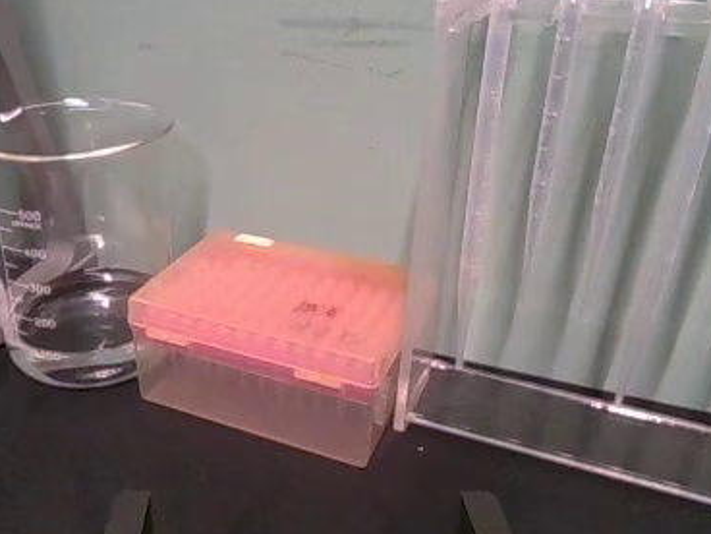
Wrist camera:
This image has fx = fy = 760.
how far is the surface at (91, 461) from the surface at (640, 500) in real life Approx. 22.3cm.
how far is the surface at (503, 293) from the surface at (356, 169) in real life Approx. 9.1cm.
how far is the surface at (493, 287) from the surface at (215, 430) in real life Approx. 14.7cm.
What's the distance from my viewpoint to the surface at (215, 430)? Approx. 33.1cm.
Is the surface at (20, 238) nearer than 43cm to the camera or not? Yes.
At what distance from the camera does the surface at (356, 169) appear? Approx. 37.0cm.
